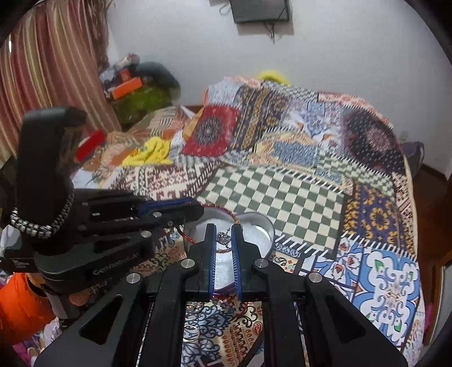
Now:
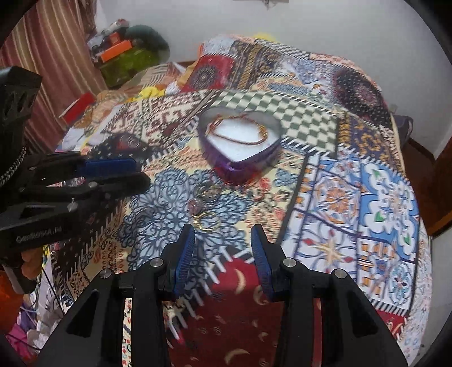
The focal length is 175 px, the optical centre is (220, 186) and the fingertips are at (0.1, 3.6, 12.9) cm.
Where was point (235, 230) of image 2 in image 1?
[212, 343]
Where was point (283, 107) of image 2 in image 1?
[284, 191]
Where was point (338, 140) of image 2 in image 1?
[342, 228]
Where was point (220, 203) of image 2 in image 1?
[202, 316]
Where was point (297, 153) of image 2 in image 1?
[291, 257]
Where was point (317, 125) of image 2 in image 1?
[320, 213]
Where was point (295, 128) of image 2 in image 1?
[294, 222]
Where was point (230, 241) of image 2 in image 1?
[206, 352]
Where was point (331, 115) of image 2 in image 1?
[338, 193]
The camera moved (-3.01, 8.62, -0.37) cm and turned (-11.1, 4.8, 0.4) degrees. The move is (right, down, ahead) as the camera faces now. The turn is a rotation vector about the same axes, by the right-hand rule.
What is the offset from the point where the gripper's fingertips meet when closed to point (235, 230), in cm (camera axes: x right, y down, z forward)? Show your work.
In image 1: (212, 343)
Lens distortion: too large to triangulate
Depth ≈ 14.3 cm
Right of the camera = (x - centre x) × depth / focal length = (235 - 220) × 14.3 / 175 = 1.2 cm
Down from the camera = (y - centre y) × depth / focal length = (230 - 186) × 14.3 / 175 = 3.6 cm
From the fingertips = (right, down, depth) - fingertips = (1.2, 3.6, 14.3) - (0.1, 3.6, 12.9) = (1.1, 0.0, 1.4) cm
Between the fingers? maybe
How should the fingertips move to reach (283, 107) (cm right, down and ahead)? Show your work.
In image 1: (284, 191)
Lens distortion: too large to triangulate
Depth ≈ 24.7 cm
Right of the camera ≈ 10.1 cm
Down from the camera ≈ -12.7 cm
From the fingertips = (right, down, depth) - fingertips = (10.1, -12.7, 24.7) - (0.1, 3.6, 12.9) = (10.0, -16.3, 11.8) cm
Between the fingers? no
